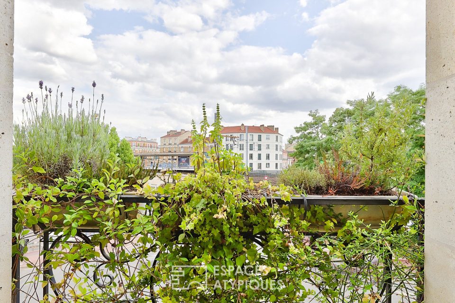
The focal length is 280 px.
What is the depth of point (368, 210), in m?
0.919
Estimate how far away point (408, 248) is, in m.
0.849
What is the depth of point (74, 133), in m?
1.065
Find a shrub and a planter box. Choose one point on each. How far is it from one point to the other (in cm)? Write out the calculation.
Shrub: pixel (70, 140), depth ≈ 105.5 cm
Planter box: pixel (332, 203), depth ≈ 86.9 cm
Difference across the image ≈ 95.1 cm
Depth difference = 105.5 − 86.9 = 18.6 cm
Total distance = √(difference across the image² + depth difference²) = √(95.1² + 18.6²) = 96.9 cm
